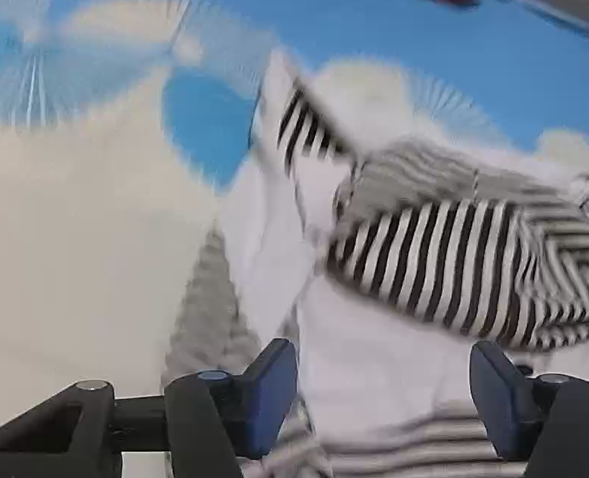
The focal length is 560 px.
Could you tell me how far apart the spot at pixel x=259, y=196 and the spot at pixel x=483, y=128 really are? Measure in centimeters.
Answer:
Straight line: 33.3 cm.
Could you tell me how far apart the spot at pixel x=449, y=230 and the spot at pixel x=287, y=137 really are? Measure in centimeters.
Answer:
Straight line: 17.3 cm.
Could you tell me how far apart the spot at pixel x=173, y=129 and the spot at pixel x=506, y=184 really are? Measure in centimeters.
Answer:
Straight line: 32.1 cm.
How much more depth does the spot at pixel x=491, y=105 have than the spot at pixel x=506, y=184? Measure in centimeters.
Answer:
17.5 cm more distance.
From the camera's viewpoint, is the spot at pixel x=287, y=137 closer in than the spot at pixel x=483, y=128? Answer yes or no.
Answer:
Yes.
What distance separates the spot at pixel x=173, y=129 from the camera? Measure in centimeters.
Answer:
Somewhere near 48.4 cm.
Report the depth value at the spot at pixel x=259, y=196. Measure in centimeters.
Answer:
The depth is 46.2 cm.
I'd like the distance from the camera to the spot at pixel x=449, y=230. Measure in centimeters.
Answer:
Its depth is about 44.4 cm.
